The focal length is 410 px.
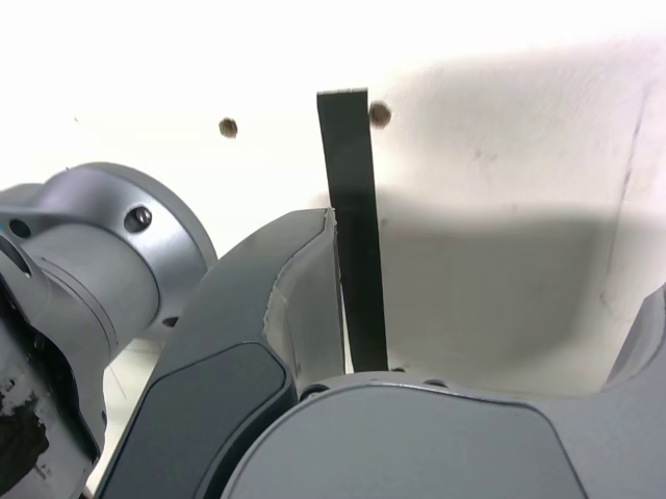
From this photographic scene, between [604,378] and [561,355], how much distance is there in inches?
0.92

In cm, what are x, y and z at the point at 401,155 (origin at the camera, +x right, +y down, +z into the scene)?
(2.8, -3.7, 16.0)

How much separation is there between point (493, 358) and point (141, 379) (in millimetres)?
232

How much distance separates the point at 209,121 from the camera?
0.566 ft

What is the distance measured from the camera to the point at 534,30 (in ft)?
0.425

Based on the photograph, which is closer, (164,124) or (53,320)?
(53,320)

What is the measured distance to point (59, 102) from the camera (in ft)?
0.610

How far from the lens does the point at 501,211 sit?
6.36 inches

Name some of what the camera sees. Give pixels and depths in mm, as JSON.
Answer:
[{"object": "tape strip", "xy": [354, 229], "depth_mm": 181}]

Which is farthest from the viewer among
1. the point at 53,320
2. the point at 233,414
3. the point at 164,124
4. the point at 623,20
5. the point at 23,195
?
the point at 23,195

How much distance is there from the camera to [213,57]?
15.9cm

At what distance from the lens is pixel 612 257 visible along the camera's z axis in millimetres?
160

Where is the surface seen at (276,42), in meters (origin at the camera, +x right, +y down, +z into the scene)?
(-0.020, -0.078, 0.151)

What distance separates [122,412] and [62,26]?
264 millimetres

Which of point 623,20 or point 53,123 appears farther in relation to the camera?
point 53,123

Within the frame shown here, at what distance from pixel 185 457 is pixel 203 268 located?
0.152 meters

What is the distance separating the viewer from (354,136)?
0.528ft

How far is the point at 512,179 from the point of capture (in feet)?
0.506
